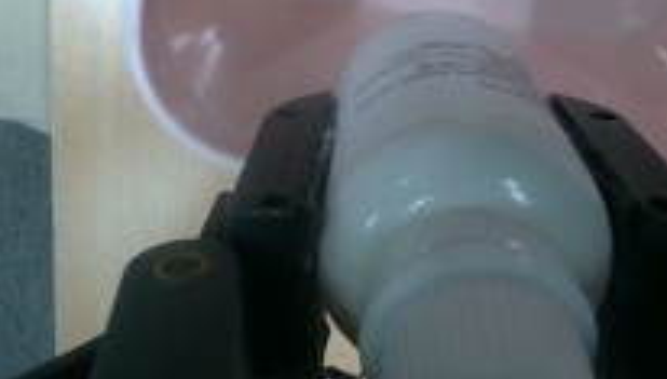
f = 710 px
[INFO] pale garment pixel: not in the image
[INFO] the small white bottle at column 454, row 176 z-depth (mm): 73
